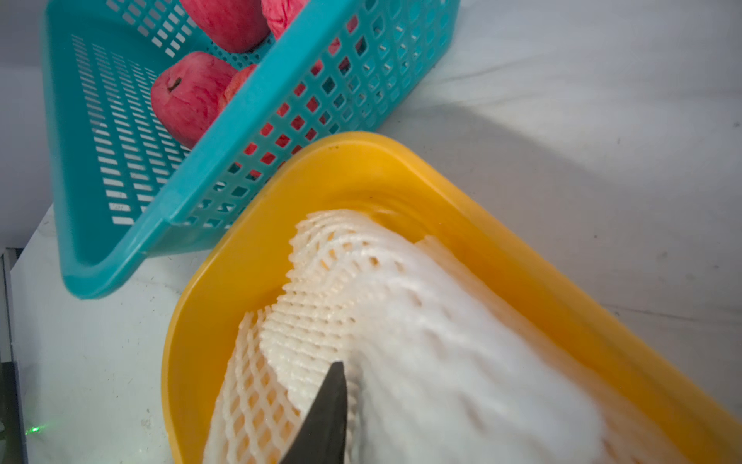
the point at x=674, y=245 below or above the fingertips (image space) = Above
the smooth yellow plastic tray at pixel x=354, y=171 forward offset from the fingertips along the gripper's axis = 67 mm
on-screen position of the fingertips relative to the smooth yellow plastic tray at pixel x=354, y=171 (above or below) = Below
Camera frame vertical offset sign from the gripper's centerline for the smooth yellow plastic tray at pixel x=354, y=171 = Up
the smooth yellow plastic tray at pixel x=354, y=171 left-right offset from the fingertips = 7 mm to the left
